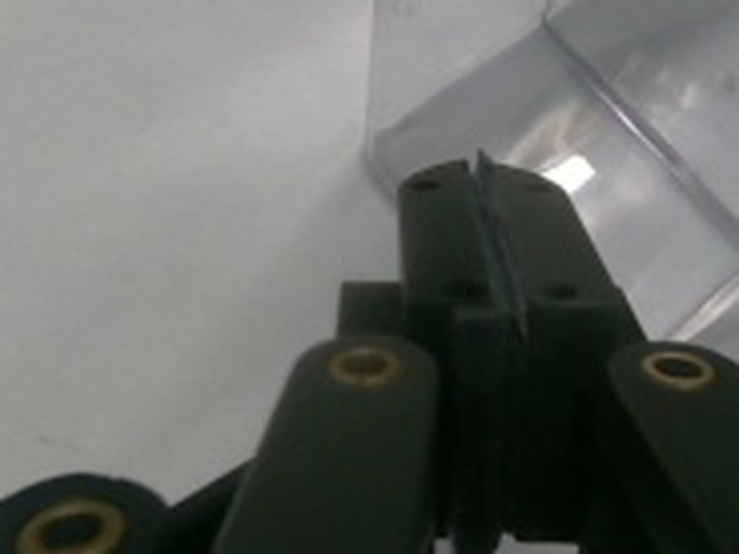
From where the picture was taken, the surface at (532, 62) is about 15.1 cm away.
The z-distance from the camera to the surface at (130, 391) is 12.6 cm.
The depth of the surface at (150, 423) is 12.5 cm.
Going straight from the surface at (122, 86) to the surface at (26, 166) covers 2.0 cm.
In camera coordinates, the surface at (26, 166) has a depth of 13.9 cm.
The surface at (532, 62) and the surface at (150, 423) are 8.7 cm apart.
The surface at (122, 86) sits 14.5 cm from the camera.
